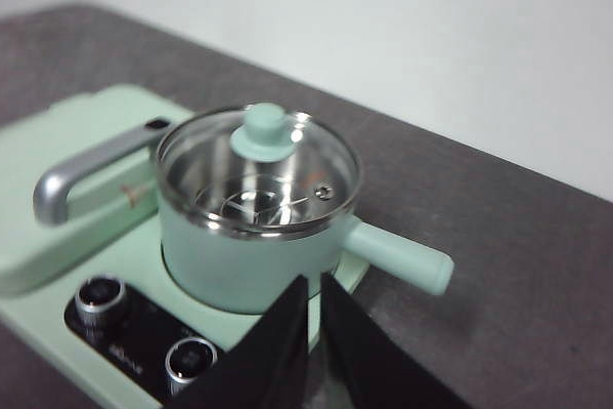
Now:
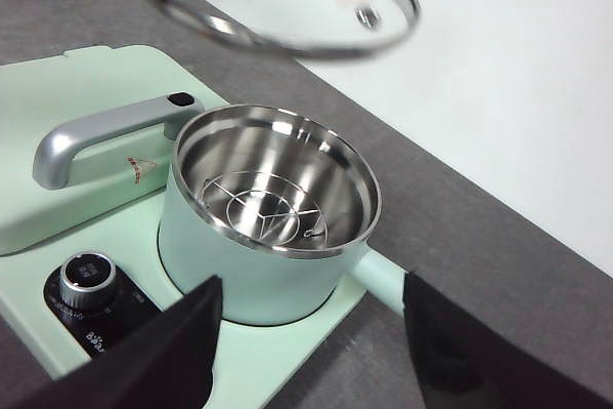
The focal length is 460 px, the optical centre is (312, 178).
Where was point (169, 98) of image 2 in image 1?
[146, 125]
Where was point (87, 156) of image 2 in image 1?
[81, 191]
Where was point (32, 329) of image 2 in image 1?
[59, 354]
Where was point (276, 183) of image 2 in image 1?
[264, 182]
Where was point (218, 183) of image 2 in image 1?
[209, 193]
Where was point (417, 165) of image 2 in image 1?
[407, 141]
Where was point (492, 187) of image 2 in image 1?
[485, 145]
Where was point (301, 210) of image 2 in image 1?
[292, 200]
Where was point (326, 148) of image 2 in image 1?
[300, 136]
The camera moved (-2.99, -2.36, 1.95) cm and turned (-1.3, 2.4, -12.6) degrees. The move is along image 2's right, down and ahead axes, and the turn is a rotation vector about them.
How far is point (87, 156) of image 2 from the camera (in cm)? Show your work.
Match in image 1: (81, 191)
Lens distortion: small
With the camera's turn undone = (81, 191) rotated by (1.3, -2.4, 12.6) degrees = (60, 127)
Disparity in y = 127 - 156 = -29 px
Pixels from centre = 127 - 178 = -51 px
Depth = (focal length * move down - pixels from centre * move ahead) / disparity = (460 * (-2.36) - (-51) * 1.95) / (-29) = (-1085.6 - (-99.45)) / (-29) = -986.15 / (-29) = 34.0 cm
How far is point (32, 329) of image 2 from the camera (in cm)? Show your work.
Match in image 1: (59, 354)
Lens distortion: small
With the camera's turn undone = (59, 354) rotated by (1.3, -2.4, 12.6) degrees = (3, 284)
Disparity in y = 284 - 329 = -45 px
Pixels from centre = 284 - 178 = 106 px
Depth = (focal length * move down - pixels from centre * move ahead) / disparity = (460 * (-2.36) - 106 * 1.95) / (-45) = (-1085.6 - 206.7) / (-45) = -1292.3 / (-45) = 28.7 cm
